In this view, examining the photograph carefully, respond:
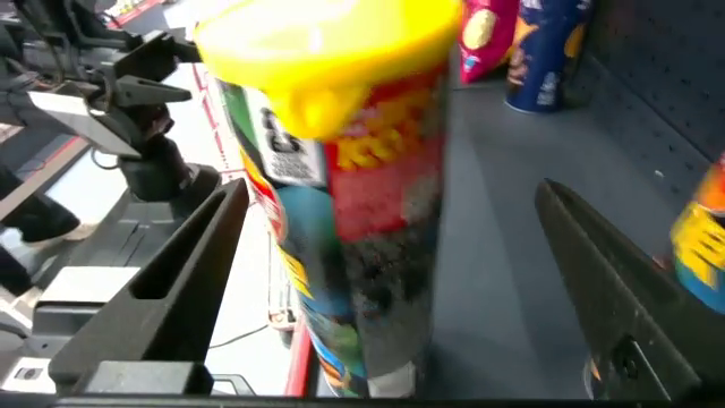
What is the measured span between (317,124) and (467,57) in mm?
478

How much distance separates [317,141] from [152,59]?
17.97 inches

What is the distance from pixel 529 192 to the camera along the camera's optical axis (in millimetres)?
346

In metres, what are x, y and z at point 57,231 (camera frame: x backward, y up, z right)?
(-1.676, -0.124, -1.352)

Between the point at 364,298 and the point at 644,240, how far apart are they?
0.923 ft

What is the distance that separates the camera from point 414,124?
95mm

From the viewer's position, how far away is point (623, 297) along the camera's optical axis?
7.8 cm

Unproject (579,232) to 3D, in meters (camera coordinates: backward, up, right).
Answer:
(-0.096, -0.007, 0.058)

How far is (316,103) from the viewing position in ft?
0.276

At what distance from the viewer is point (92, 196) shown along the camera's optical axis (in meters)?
1.947

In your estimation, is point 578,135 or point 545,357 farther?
point 578,135

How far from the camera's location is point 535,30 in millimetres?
375

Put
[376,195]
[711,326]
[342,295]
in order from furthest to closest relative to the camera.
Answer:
[342,295] > [376,195] > [711,326]

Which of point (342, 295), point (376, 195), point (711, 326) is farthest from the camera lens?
point (342, 295)

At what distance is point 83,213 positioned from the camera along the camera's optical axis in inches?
72.64

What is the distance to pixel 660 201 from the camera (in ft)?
1.068

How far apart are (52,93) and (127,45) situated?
0.399 ft

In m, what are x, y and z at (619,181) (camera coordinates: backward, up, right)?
(-0.347, 0.021, 0.250)

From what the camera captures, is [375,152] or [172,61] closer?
[375,152]

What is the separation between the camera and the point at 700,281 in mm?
132

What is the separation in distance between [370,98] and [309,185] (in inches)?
1.16

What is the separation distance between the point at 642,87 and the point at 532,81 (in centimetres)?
10.2
